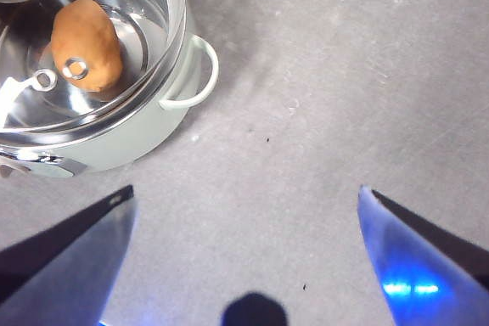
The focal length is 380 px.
For alignment with the potato, the direction of travel is left.
